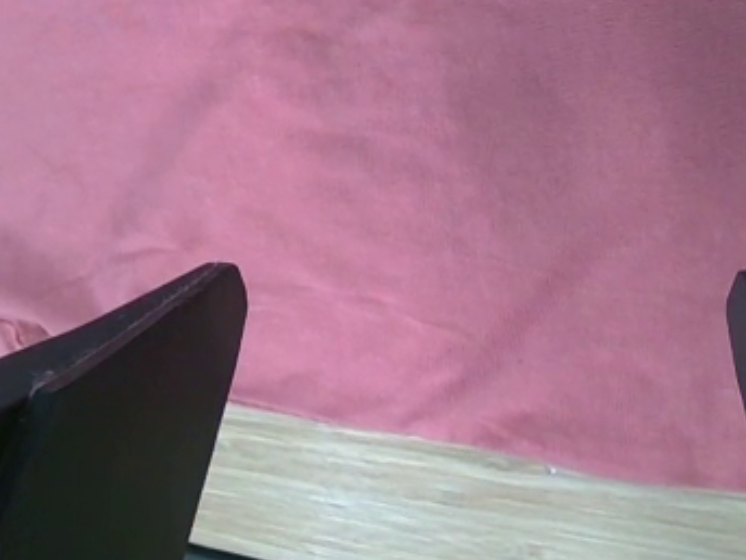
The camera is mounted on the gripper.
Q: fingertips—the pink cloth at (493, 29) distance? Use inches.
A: Approximately 3.0 inches
